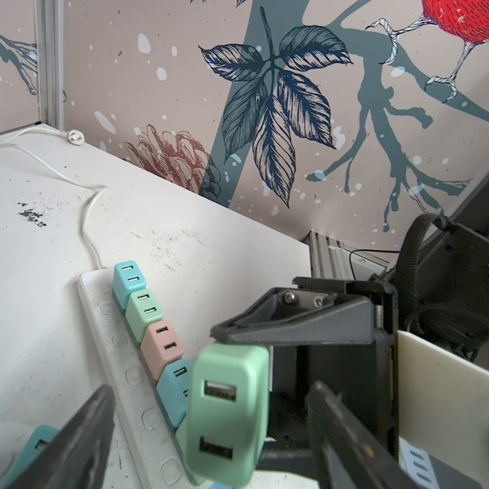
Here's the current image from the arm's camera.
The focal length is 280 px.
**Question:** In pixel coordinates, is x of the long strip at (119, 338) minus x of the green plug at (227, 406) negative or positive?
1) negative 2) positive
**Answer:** 1)

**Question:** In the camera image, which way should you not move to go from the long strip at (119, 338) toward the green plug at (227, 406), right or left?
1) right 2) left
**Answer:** 2)

